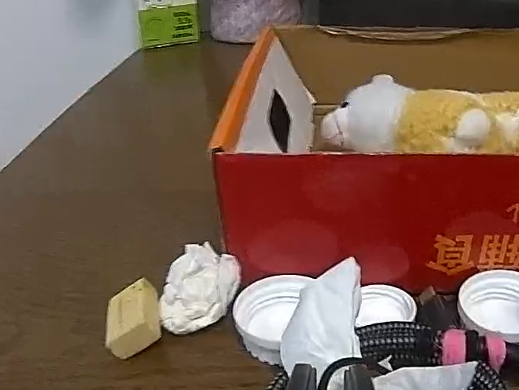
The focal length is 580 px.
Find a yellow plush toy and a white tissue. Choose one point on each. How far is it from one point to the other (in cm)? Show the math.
Yellow plush toy: pixel (382, 113), depth ≈ 32.1 cm
White tissue: pixel (204, 279), depth ≈ 24.0 cm
Offset in the image plane ≈ 11.8 cm
Depth offset = 32.1 - 24.0 = 8.1 cm
Total distance = √(offset in the image plane² + depth offset²) = √(11.8² + 8.1²) = 14.3 cm
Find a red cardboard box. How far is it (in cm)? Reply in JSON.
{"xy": [421, 220], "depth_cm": 23.3}
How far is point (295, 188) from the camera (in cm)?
22.6
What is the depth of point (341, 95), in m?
0.439
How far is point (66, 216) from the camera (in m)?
0.331
